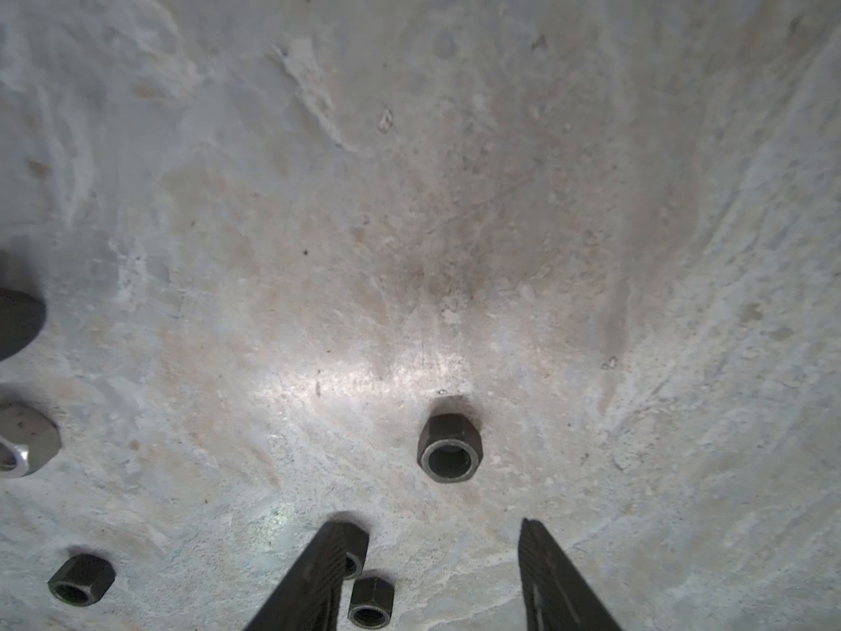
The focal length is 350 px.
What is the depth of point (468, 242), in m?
0.10
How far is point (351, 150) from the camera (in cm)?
9.1
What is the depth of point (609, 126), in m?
0.09
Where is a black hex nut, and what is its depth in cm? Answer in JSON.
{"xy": [372, 597], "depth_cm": 16.8}
